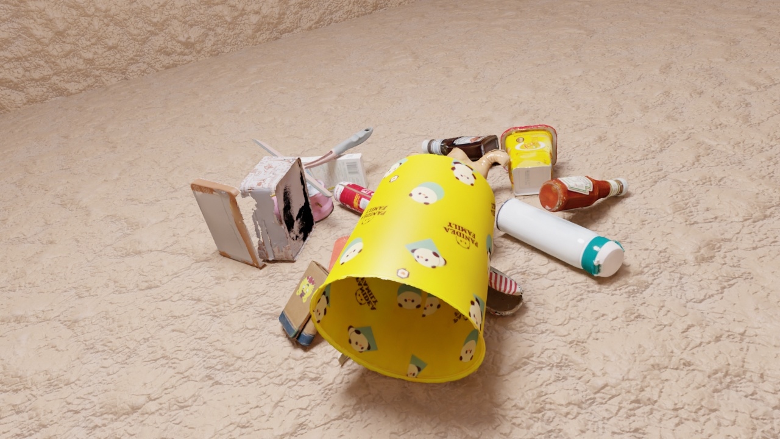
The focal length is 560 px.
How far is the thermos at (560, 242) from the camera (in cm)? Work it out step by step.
Edges: (497, 211), (621, 266)
Real size across the line of sight ≈ 23.1 cm
Size in the image = √((621 − 497)² + (266 − 211)²) = 136 px
Depth = focal length × real size / size in the image = 560 × 23.1 / 136 = 95.1 cm
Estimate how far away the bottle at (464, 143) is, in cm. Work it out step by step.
Edges: (422, 150), (499, 147)
Real size across the line of sight ≈ 18.1 cm
Size in the image = √((499 − 422)² + (150 − 147)²) = 77 px
Depth = focal length × real size / size in the image = 560 × 18.1 / 77 = 131.6 cm
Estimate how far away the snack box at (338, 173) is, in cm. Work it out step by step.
Edges: (305, 170), (363, 165)
Real size across the line of sight ≈ 13.4 cm
Size in the image = √((363 − 305)² + (170 − 165)²) = 58 px
Depth = focal length × real size / size in the image = 560 × 13.4 / 58 = 129.4 cm
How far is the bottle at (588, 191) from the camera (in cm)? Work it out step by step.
Edges: (539, 198), (627, 184)
Real size across the line of sight ≈ 16.5 cm
Size in the image = √((627 − 539)² + (198 − 184)²) = 89 px
Depth = focal length × real size / size in the image = 560 × 16.5 / 89 = 103.8 cm
